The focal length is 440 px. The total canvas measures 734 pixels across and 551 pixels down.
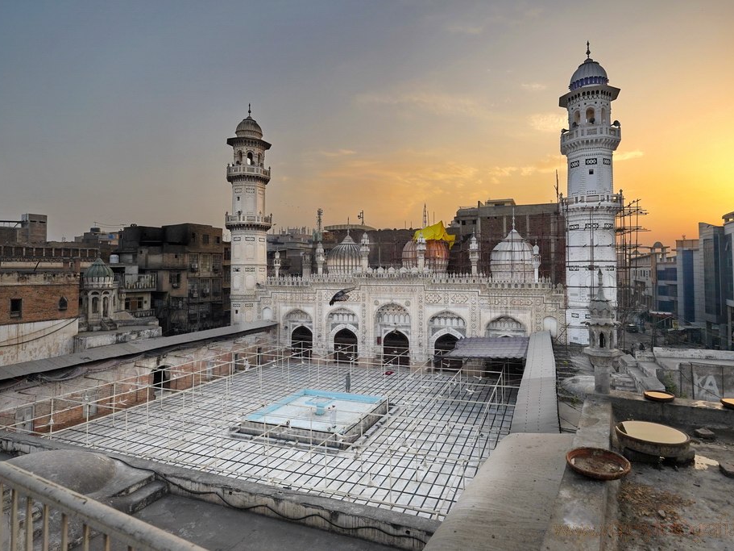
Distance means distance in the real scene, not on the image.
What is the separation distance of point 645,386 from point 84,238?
59702 millimetres

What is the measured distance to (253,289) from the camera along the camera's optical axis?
109ft

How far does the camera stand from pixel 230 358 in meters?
29.3

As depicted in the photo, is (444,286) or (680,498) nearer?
(680,498)

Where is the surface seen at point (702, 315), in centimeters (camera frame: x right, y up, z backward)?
(3768, -453, -4812)

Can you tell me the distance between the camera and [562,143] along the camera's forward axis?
83.5ft

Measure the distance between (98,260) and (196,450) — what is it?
69.5 ft

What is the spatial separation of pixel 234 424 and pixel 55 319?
13.2 metres

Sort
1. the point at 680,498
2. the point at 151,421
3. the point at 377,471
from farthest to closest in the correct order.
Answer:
the point at 151,421 → the point at 377,471 → the point at 680,498

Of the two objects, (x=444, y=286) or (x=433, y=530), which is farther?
(x=444, y=286)

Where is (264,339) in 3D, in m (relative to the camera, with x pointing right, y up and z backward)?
(-7.45, -4.66, -32.11)

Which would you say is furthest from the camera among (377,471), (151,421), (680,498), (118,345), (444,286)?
(444,286)

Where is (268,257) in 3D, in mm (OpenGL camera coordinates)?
(-11330, 2037, -50814)

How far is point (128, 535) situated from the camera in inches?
95.4

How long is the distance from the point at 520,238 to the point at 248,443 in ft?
73.4

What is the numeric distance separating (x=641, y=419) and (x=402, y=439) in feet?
36.1

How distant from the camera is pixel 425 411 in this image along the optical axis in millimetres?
19956

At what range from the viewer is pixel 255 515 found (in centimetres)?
634

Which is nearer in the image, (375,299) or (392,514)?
(392,514)

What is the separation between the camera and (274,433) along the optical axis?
17088 mm

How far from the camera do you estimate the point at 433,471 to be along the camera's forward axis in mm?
13797

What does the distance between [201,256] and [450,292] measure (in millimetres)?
26273

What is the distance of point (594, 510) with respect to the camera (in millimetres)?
3604
